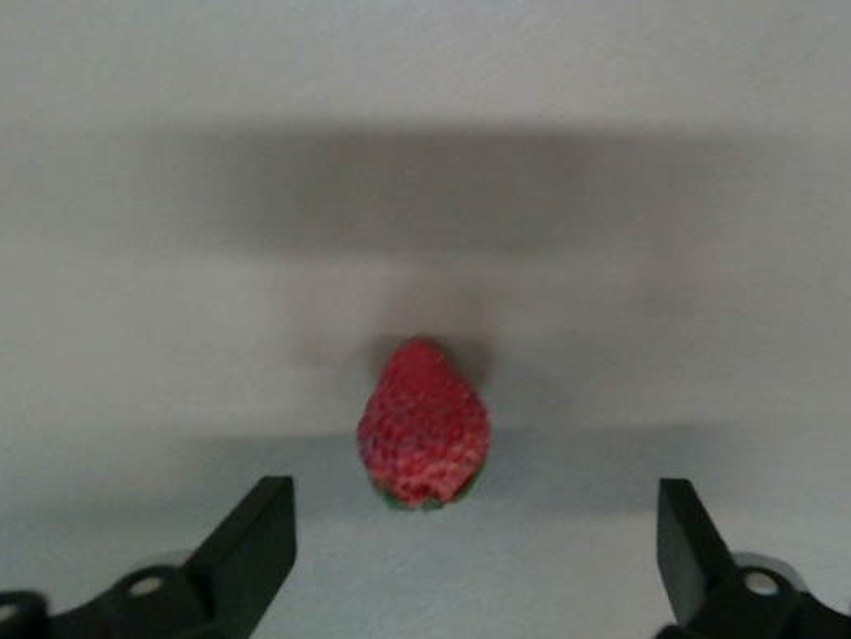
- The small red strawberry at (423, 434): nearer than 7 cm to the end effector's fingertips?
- yes
